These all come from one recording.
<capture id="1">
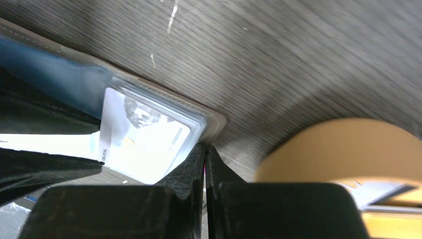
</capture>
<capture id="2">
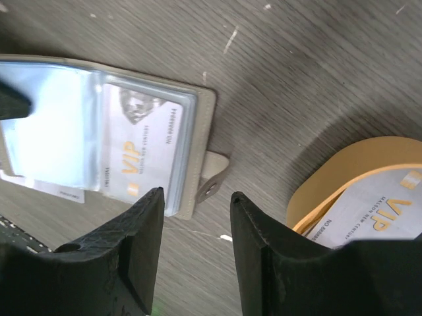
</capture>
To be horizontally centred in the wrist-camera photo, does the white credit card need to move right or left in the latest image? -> Left.
